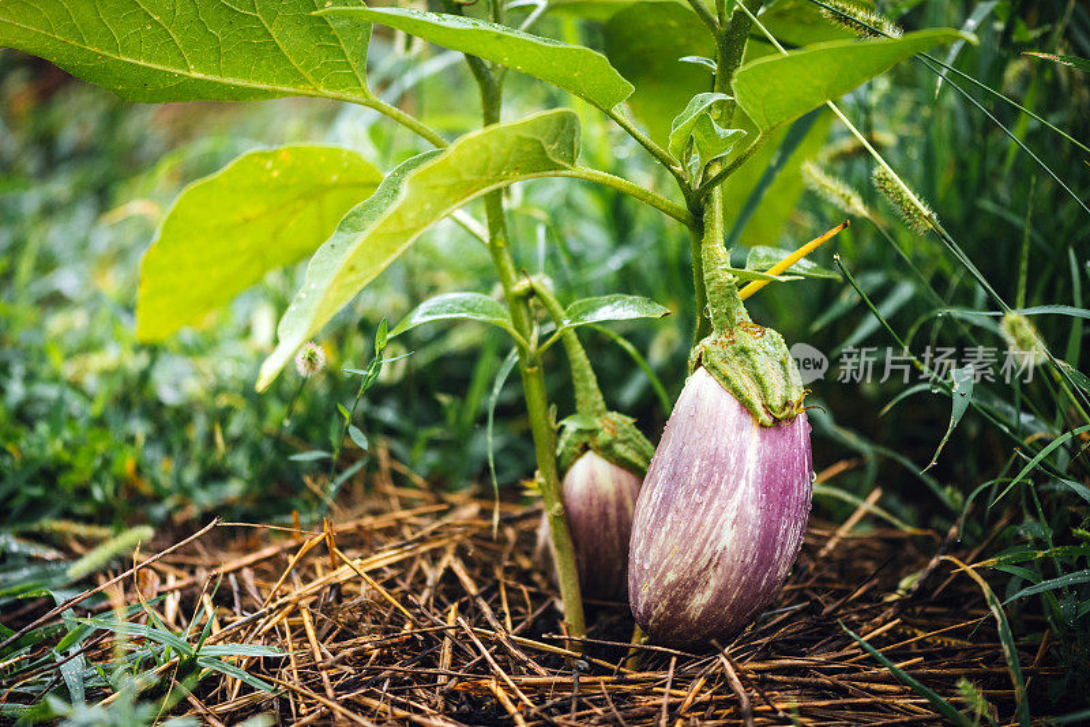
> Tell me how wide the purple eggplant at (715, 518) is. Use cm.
Looks like 7.7 cm.
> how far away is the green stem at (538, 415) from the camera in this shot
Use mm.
Estimated at 505 mm.
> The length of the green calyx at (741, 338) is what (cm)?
It measures roughly 11.0 cm.
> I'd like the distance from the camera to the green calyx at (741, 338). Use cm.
Maybe 44.6 cm.
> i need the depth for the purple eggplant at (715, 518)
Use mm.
Somewhere near 436 mm.
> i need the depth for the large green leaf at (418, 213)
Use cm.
About 39.8 cm from the camera.
